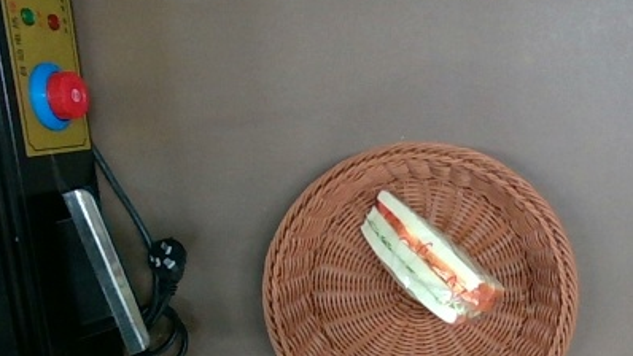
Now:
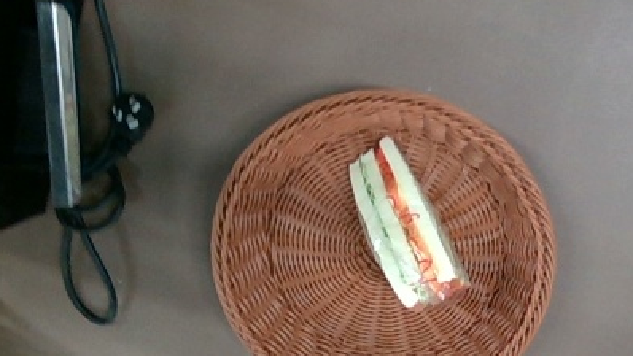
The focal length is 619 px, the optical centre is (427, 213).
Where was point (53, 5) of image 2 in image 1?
[76, 192]
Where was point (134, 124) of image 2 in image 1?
[172, 264]
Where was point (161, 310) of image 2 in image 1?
out of view
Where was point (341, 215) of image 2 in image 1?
[370, 273]
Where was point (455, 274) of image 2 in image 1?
[481, 280]
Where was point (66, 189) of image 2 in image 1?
[136, 337]
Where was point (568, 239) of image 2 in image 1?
[574, 215]
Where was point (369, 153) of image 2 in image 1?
[373, 210]
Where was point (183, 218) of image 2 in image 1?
[241, 329]
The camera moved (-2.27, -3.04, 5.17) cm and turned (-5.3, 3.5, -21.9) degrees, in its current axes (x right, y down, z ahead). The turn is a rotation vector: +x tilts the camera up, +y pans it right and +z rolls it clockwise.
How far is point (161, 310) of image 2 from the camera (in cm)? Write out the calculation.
Same point in image 1: out of view, so can't triangulate
Depth by eye ≈ 60.9 cm
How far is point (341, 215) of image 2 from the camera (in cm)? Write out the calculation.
Same point in image 1: (370, 273)
Lens distortion: small
Corrected for the turn = (370, 273) rotated by (5.3, -3.5, 21.9) degrees = (325, 184)
Disparity in y = 184 - 215 = -31 px
Pixels from centre = 184 - 213 = -29 px
Depth = (focal length × move down - pixels from centre × move ahead) / disparity = (619 × (-3.04) - (-29) × 5.17) / (-31) = (-1881.76 - (-149.93)) / (-31) = -1731.83 / (-31) = 55.9 cm
